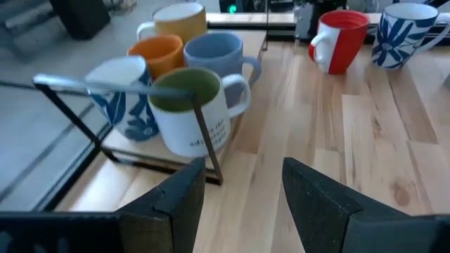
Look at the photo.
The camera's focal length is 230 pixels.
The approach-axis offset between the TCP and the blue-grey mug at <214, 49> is 29.5 centimetres.
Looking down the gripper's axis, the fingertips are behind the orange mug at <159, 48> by 30.0 centimetres.
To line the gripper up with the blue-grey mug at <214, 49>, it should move 3.0 centimetres left and 5.0 centimetres up.
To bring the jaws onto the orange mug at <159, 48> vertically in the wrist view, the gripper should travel 5.2 centimetres up.
